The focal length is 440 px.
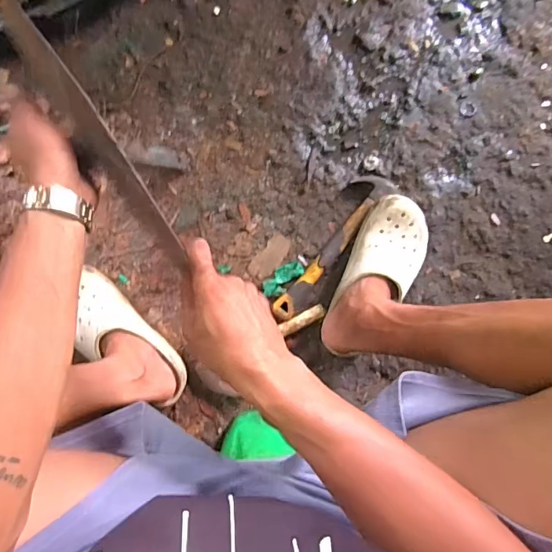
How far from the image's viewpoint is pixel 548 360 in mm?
418

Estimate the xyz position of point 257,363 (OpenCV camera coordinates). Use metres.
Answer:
(-0.017, 0.073, 0.380)

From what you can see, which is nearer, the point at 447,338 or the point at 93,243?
the point at 447,338

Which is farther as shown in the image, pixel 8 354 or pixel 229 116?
pixel 229 116

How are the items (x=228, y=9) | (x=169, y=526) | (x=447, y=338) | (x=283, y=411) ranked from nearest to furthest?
(x=169, y=526), (x=283, y=411), (x=447, y=338), (x=228, y=9)

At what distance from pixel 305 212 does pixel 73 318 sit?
1.511 ft

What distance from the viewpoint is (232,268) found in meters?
0.736

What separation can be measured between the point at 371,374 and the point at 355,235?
0.731ft

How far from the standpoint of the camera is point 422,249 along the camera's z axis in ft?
2.301

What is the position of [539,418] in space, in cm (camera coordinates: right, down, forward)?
(22.3, 12.0, 39.7)

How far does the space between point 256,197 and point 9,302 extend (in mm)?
465

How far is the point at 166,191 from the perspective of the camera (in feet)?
2.402

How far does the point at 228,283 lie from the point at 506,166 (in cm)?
56.5

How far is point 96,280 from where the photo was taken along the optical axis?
68.7 cm

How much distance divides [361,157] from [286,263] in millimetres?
219

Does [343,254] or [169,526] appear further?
[343,254]

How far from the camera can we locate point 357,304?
0.633 metres

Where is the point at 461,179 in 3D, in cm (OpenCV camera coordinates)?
(30.4, -16.0, 73.6)

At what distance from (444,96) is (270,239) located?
375 millimetres

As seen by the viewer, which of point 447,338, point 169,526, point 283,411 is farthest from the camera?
point 447,338

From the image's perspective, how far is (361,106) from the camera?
73.5cm

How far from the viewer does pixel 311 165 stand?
0.732 m

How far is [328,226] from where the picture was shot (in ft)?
2.412
